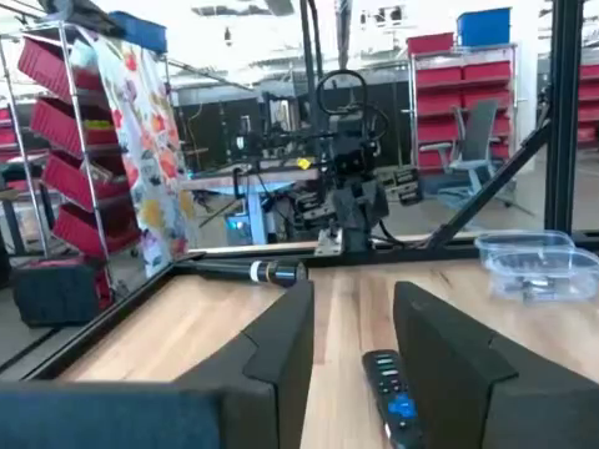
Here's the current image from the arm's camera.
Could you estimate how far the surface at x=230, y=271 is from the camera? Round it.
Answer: 0.74m.
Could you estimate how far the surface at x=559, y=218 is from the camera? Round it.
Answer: 0.68m.
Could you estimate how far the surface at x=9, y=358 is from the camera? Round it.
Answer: 2.29m.
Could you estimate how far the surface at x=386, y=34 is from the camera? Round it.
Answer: 3.95m.
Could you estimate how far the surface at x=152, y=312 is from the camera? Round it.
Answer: 0.65m.
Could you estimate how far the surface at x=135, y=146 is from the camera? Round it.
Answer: 2.64m.
